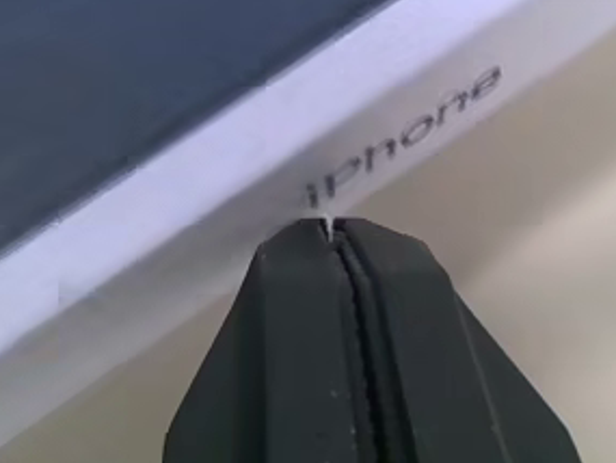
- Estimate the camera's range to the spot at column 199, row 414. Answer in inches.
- It's about 2.7 inches away.
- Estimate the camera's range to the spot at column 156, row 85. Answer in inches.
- It's about 3.5 inches away.
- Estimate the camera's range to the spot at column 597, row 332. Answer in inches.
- It's about 4.9 inches away.
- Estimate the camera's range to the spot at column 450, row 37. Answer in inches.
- It's about 3.5 inches away.
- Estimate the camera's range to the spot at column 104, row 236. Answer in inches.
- It's about 3.3 inches away.
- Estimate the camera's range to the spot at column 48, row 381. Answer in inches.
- It's about 3.6 inches away.
